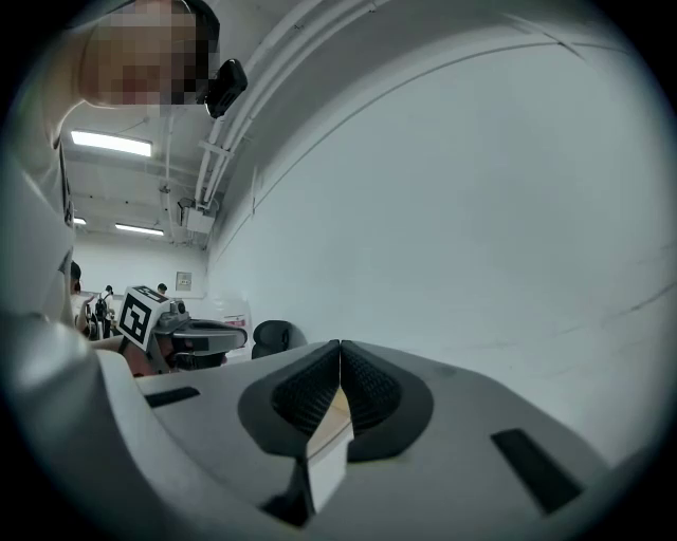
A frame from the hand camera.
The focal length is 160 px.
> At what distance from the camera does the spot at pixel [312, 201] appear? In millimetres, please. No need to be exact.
Approximately 755mm
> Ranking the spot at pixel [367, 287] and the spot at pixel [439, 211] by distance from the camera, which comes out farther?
The spot at pixel [367, 287]
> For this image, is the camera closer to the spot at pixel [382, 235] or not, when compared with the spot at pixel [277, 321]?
Yes
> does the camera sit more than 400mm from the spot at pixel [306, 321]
Yes
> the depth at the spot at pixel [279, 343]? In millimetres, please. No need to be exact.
Approximately 715mm
